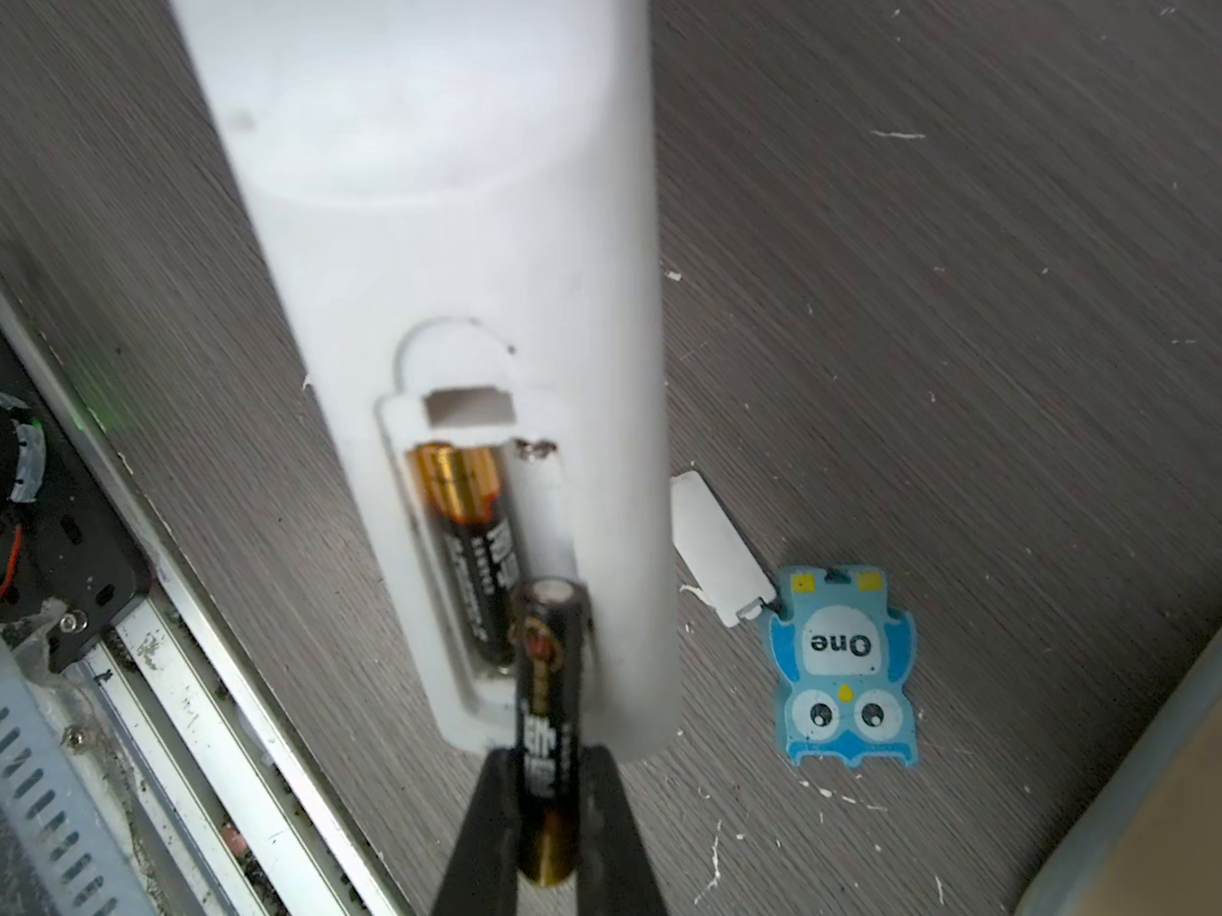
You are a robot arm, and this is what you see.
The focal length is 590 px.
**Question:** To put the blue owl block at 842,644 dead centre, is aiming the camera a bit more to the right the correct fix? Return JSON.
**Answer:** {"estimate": "yes"}

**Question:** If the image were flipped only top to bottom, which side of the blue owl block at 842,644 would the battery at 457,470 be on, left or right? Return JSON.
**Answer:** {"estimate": "left"}

